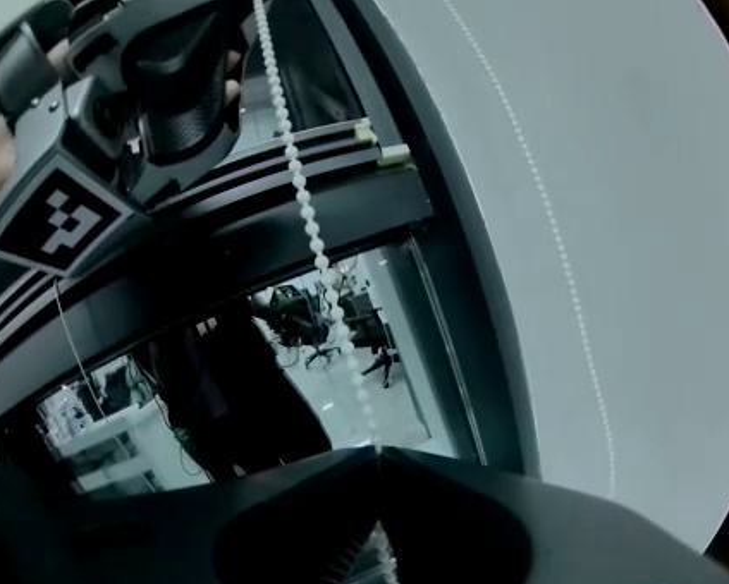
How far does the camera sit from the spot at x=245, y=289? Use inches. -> That's 10.0 inches.
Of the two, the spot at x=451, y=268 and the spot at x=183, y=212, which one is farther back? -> Looks like the spot at x=451, y=268.
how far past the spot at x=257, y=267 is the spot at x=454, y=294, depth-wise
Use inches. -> That's about 2.6 inches.
